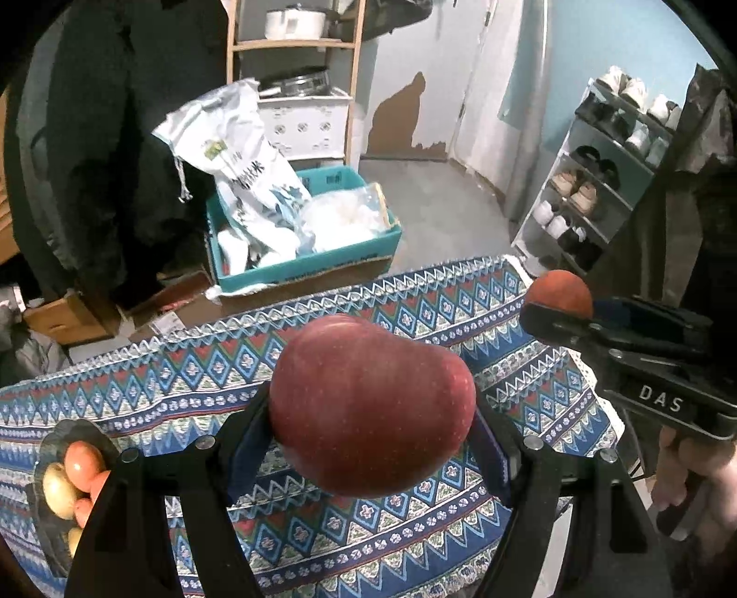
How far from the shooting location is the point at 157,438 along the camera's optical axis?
227 mm

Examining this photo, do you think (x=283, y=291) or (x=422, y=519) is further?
(x=283, y=291)

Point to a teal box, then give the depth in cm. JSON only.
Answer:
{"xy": [303, 265], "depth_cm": 47.2}

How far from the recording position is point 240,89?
0.377 meters

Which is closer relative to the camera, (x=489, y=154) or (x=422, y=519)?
(x=422, y=519)

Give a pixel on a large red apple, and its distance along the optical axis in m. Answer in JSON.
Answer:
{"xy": [371, 405], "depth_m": 0.071}

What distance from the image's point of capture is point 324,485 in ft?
0.251

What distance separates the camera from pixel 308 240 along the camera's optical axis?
1.639 ft

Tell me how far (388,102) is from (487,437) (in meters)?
1.656

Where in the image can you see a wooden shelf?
[294,43]

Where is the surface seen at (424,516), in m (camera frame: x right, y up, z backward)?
(0.060, -0.232, -0.235)

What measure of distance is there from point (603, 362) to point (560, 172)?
1.149 metres

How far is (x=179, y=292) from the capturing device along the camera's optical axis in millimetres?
648

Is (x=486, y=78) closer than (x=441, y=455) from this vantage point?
No

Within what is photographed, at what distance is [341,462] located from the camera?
7.1cm

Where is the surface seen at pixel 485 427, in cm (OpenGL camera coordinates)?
(3.8, -4.2, -8.1)

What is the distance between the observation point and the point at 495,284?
0.453m

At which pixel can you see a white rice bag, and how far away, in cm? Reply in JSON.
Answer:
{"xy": [248, 177], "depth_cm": 42.9}

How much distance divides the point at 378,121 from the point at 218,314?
1.342 meters

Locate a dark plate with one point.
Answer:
(57,441)

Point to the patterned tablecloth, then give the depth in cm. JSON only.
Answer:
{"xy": [415, 529], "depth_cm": 22.3}

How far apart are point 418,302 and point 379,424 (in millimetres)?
347

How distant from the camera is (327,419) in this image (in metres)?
0.072
